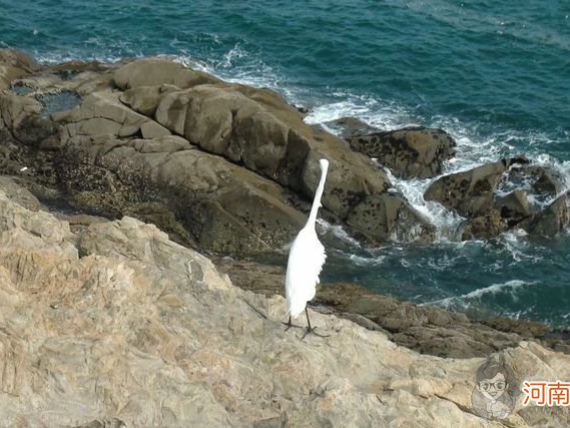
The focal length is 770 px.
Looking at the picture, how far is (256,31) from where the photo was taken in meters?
43.0

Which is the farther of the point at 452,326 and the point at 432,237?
the point at 432,237

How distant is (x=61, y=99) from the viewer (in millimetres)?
30489

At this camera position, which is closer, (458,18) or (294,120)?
(294,120)

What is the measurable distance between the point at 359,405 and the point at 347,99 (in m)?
27.7

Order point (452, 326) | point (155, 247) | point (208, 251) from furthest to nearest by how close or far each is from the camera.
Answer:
1. point (208, 251)
2. point (452, 326)
3. point (155, 247)

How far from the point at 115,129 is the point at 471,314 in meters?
14.1

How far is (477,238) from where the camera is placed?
2778 cm

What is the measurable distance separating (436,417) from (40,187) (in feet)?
65.9

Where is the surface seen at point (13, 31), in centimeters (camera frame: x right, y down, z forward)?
(-1465, -984, 4160)

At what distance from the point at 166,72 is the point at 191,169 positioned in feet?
19.9

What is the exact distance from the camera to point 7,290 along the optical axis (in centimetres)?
1069

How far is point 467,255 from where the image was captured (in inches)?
1065

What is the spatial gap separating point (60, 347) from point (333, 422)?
3664 millimetres

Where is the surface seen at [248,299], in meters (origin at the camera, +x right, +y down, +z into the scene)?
(-0.64, 1.52, 13.75)

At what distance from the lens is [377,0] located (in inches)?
1830

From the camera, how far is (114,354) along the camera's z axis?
33.3 ft

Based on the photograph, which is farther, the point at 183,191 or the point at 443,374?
the point at 183,191

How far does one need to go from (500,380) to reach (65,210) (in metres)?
17.5

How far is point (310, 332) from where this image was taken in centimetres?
1315

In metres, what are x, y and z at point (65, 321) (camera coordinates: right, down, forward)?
(-3.03, 1.48, 10.66)

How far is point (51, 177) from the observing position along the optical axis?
27.7 m

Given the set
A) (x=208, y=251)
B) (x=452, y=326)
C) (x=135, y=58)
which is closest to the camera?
(x=452, y=326)
